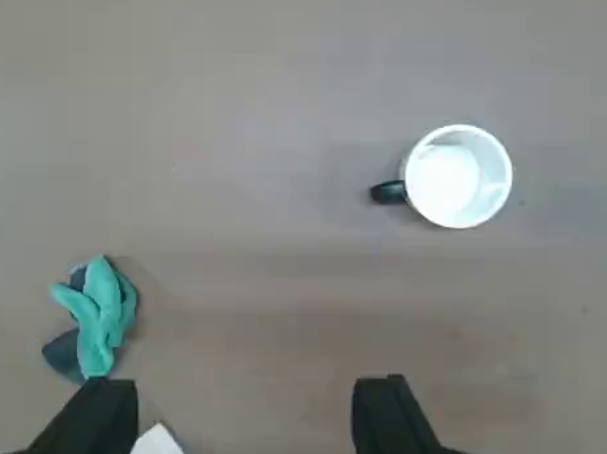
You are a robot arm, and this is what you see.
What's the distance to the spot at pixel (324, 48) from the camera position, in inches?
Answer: 21.5 in or so.
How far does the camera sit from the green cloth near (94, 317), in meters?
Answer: Its depth is about 0.544 m.
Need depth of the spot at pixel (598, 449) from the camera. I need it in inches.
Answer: It's about 22.7 in away.
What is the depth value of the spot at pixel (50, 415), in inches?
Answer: It's about 23.7 in away.
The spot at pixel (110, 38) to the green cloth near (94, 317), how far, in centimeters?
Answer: Around 31.2 cm, point to point.
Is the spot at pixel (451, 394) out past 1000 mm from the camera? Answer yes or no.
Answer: no
